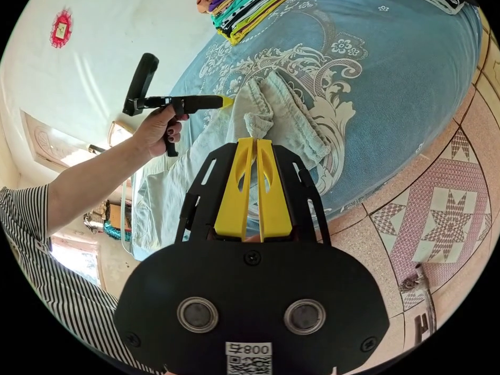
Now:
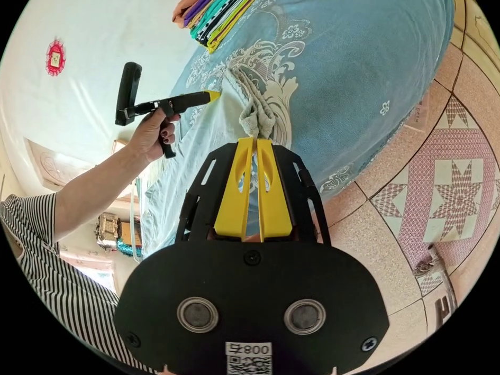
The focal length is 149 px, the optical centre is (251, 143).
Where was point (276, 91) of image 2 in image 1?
[327, 111]
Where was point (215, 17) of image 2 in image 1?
[243, 7]
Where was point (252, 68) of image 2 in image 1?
[293, 75]
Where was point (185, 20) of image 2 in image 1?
[212, 5]
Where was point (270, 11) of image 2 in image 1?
[312, 15]
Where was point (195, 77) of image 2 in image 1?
[212, 68]
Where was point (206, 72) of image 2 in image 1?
[227, 65]
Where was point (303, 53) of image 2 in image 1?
[360, 77]
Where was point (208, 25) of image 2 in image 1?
[235, 14]
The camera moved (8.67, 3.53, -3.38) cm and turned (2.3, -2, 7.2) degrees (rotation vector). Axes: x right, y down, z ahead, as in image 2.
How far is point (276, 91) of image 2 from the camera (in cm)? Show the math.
In image 1: (327, 111)
Lens distortion: too large to triangulate
Depth by eye ≈ 26.7 cm
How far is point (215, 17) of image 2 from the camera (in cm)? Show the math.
In image 1: (243, 7)
Lens distortion: too large to triangulate
Depth by eye ≈ 54.6 cm
